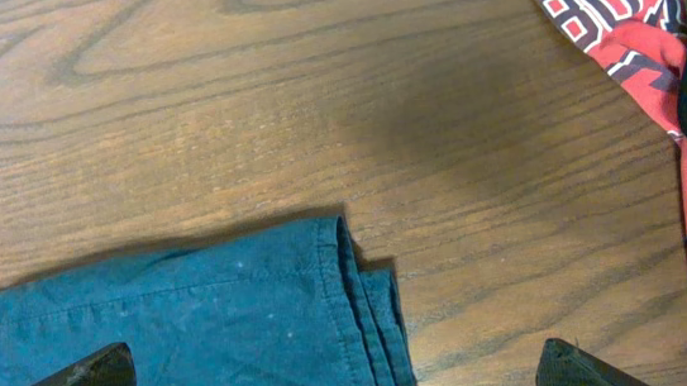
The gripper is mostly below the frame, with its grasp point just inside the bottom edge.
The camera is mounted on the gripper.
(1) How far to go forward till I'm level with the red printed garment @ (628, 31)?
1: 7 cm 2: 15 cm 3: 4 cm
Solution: 2
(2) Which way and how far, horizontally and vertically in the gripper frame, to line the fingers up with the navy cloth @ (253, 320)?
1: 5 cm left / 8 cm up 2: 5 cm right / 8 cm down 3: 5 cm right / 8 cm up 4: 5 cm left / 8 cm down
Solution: 4
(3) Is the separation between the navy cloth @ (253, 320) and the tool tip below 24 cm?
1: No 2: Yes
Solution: 2
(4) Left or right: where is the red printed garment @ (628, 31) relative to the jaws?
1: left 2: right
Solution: 2
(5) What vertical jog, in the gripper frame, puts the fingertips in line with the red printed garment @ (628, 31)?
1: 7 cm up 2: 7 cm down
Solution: 1
